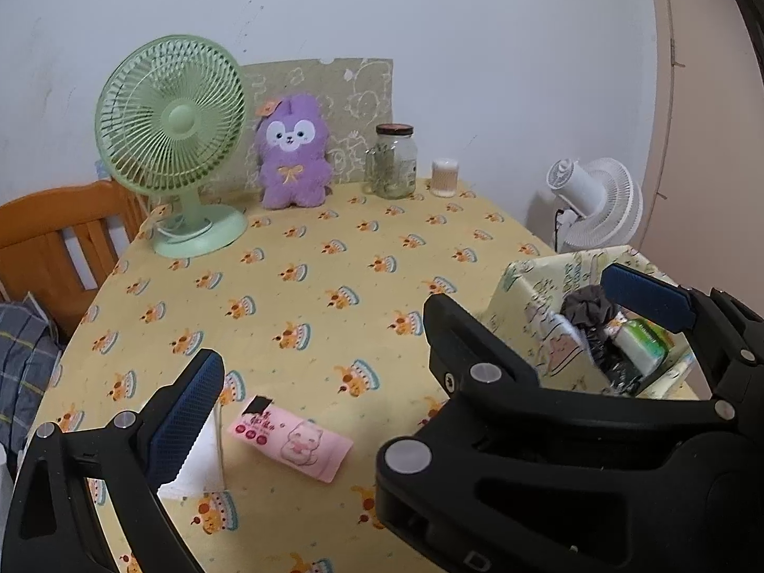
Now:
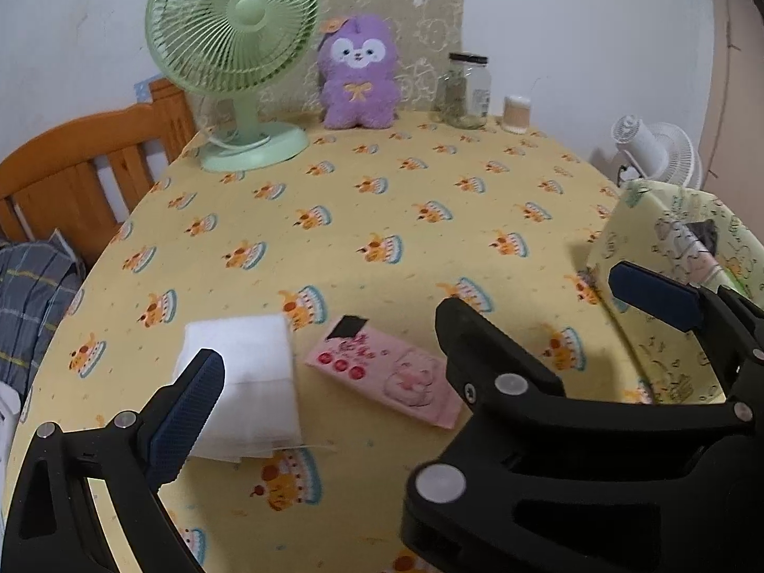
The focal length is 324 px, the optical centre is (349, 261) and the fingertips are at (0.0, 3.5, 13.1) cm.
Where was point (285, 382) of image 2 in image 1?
[212, 445]
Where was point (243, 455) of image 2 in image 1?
[186, 495]
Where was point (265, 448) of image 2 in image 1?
[200, 490]
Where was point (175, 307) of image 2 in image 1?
[135, 385]
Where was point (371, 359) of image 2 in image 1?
[272, 430]
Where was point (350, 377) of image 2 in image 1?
[257, 443]
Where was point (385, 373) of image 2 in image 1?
[281, 440]
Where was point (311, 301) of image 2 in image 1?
[234, 383]
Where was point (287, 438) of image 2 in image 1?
[215, 484]
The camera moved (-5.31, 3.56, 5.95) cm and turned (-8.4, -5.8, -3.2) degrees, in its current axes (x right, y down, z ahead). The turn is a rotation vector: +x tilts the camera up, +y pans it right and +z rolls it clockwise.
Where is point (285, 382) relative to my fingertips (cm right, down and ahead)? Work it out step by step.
In image 1: (212, 445)
Lens distortion: too large to triangulate
Estimated depth ≈ 14.6 cm
Right of the camera ≈ -3.1 cm
Down from the camera ≈ 5.8 cm
From the fingertips = (right, down, depth) − fingertips = (-3.1, 5.8, 14.6) − (0.0, 3.5, 13.1) = (-3.1, 2.3, 1.5) cm
If I closed now, would that point be between the fingertips? no
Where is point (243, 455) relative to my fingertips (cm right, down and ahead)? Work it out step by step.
In image 1: (186, 495)
Lens distortion: too large to triangulate
Estimated depth ≈ 13.0 cm
Right of the camera ≈ -5.1 cm
Down from the camera ≈ 9.4 cm
From the fingertips = (right, down, depth) − fingertips = (-5.1, 9.4, 13.0) − (0.0, 3.5, 13.1) = (-5.1, 5.9, -0.1) cm
If I closed now, would that point be between the fingertips? no
